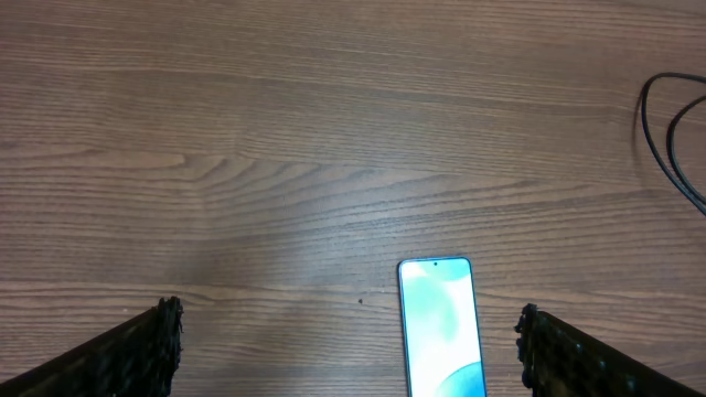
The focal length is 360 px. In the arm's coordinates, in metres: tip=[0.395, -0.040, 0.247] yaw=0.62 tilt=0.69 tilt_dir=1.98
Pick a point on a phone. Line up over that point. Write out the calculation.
Phone: pixel (437, 296)
Where the gripper would land: (306, 292)
Gap right in the picture ≈ 0.126 m
Gap up in the picture ≈ -0.003 m
Picture right, in the arm's axes = (cos(yaw), sin(yaw)) = (cos(0.62), sin(0.62)) = (0.814, 0.581)
Picture up, in the arm's axes = (-sin(yaw), cos(yaw)) = (-0.581, 0.814)
Move = gap right × picture right + gap up × picture up = 0.126 × (0.814, 0.581) + (-0.003) × (-0.581, 0.814) = (0.104, 0.071) m
New position = tip + move = (0.395, -0.040) + (0.104, 0.071) = (0.499, 0.031) m
Length of the move = √(0.104² + 0.071²) = 0.126 m
Lined up to begin with (within 0.02 m)? 0.126 ≥ 0.02, so no
